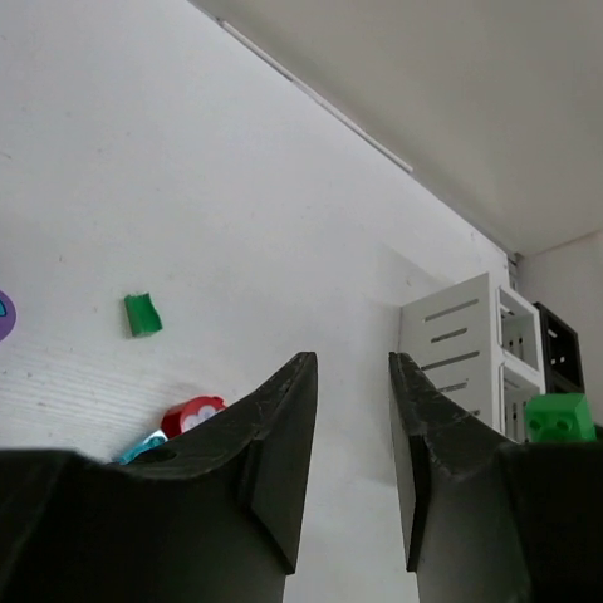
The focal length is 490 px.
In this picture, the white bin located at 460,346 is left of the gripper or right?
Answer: Right
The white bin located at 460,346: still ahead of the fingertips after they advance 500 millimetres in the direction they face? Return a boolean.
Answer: False
